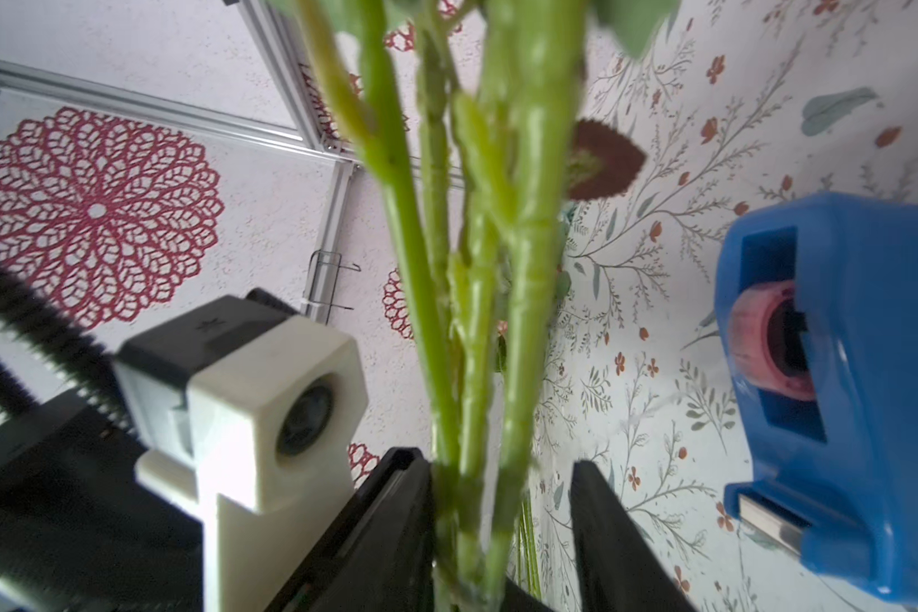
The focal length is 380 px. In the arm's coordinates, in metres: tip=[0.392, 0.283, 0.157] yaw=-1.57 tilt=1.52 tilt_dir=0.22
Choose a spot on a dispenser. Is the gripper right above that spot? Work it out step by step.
Dispenser: at (876, 406)
Spot straight below the gripper: (505, 483)
Gap right in the picture ~ 0.027 m
Gap up in the picture ~ 0.020 m
Picture right, in the arm's axes = (cos(yaw), sin(yaw)) = (cos(-1.57), sin(-1.57)) = (0.001, -1.000)
Picture up, in the arm's axes = (-sin(yaw), cos(yaw)) = (1.000, 0.001)
Move = gap right * picture right + gap up * picture up = 0.027 * (0.001, -1.000) + 0.020 * (1.000, 0.001) = (0.020, -0.027) m
Goal = tip + move = (0.392, 0.283) + (0.020, -0.027) = (0.412, 0.256) m
Length of the move = sqrt(0.020**2 + (-0.027)**2) = 0.034 m
Lined up (within 0.02 m)? 0.034 >= 0.02, so no
